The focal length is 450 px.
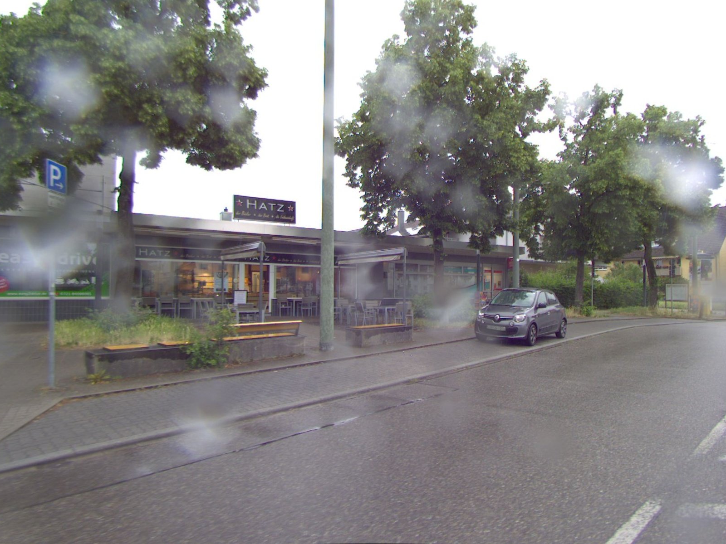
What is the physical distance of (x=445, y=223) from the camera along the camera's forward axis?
17.9 metres

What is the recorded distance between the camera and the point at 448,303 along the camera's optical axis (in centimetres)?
1786

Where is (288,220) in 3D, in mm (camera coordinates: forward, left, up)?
(20325, 3357, 2262)

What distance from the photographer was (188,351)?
7.99 meters

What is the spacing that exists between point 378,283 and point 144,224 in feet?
37.7

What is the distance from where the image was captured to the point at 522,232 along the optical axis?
24.2 meters

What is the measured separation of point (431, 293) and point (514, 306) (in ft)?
21.7

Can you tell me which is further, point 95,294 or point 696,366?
point 95,294

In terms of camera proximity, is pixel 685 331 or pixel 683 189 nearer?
pixel 685 331

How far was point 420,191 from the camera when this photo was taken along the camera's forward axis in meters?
18.3

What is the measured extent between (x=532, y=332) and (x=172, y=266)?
19.4 metres

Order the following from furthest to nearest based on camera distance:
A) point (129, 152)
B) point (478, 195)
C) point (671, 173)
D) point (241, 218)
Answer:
point (671, 173) → point (241, 218) → point (478, 195) → point (129, 152)

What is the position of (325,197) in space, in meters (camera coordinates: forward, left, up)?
(10.55, 0.87, 1.68)

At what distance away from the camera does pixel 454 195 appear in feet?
59.0

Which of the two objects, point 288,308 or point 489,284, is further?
point 489,284

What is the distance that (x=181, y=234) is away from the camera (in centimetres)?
1899

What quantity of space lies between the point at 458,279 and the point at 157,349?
21.5 meters

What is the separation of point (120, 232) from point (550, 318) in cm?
1275

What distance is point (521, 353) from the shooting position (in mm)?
10203

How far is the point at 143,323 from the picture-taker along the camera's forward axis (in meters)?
11.9

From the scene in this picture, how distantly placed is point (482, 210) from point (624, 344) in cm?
862

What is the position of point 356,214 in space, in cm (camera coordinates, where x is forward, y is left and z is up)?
(1937, 26, 240)

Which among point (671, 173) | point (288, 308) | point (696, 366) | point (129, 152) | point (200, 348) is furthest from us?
point (671, 173)
